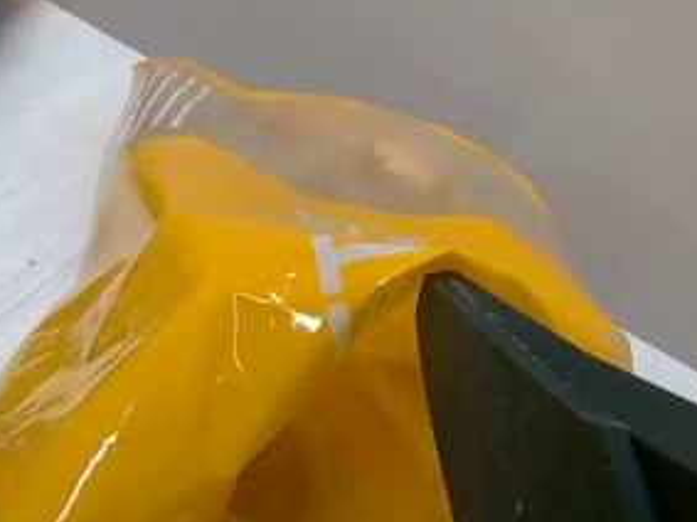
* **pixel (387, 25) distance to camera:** 54.2 centimeters.
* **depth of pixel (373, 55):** 55.5 centimeters.
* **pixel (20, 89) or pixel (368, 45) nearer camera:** Pixel (20, 89).
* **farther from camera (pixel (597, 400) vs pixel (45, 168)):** Pixel (45, 168).
